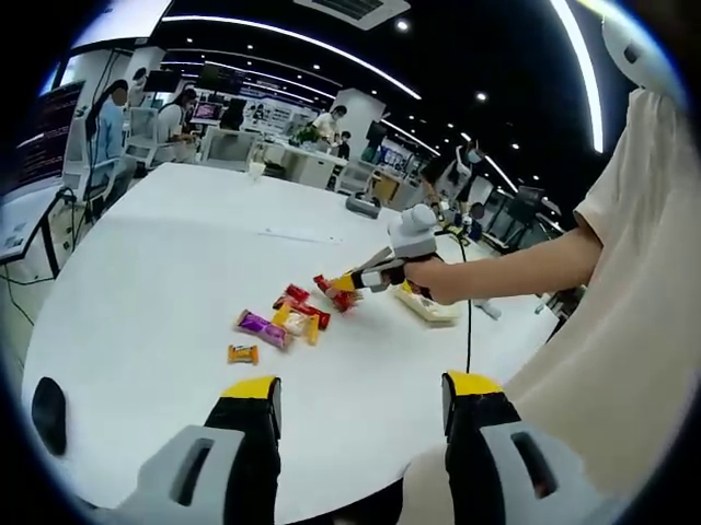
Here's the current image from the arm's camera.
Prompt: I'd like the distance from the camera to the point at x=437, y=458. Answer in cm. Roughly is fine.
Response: Approximately 23 centimetres.

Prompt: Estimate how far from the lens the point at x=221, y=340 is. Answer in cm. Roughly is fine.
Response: Around 27 centimetres.

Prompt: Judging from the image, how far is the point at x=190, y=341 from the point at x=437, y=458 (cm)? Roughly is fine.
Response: ~38 centimetres

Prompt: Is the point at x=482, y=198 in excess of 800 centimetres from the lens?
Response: Nope

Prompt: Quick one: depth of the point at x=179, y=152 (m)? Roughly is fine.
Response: It's 1.63 metres away.

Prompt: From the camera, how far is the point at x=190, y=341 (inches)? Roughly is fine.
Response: Its depth is about 9 inches.

